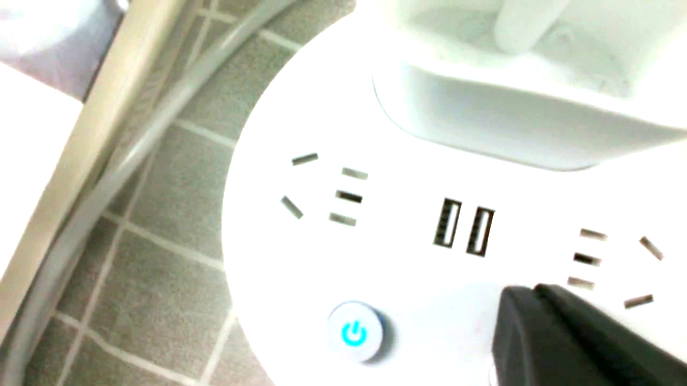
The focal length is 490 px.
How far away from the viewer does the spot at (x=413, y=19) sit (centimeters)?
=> 14.1
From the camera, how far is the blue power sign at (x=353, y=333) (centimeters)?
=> 13.4
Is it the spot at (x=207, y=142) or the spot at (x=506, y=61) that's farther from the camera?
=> spot at (x=207, y=142)
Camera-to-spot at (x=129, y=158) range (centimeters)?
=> 16.1
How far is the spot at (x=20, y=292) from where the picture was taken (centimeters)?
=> 14.7
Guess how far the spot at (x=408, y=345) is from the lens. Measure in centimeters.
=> 13.5
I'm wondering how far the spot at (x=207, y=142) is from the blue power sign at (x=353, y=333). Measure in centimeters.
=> 8.4
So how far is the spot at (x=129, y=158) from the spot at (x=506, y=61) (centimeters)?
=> 12.2
